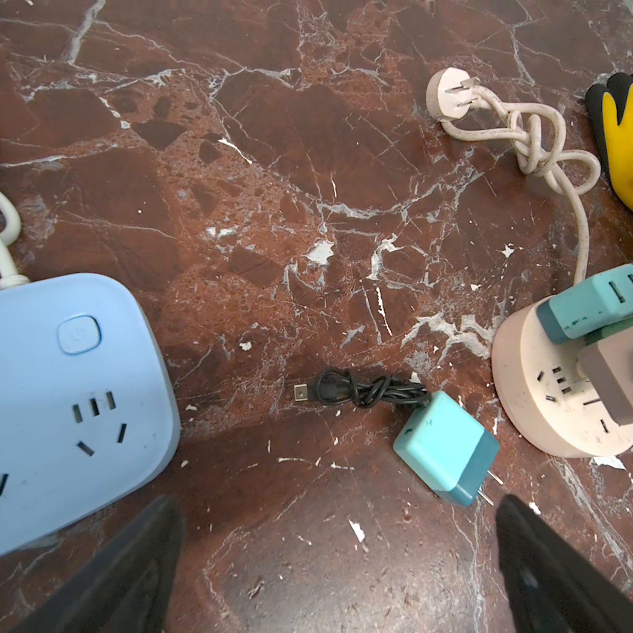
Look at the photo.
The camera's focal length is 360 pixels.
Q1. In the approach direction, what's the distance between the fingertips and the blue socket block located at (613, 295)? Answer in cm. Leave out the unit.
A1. 11.8

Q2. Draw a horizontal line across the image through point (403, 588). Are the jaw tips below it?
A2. no

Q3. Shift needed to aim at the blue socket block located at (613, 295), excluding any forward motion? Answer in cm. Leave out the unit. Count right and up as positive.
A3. (15.4, 0.8)

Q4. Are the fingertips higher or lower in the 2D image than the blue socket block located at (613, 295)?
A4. lower

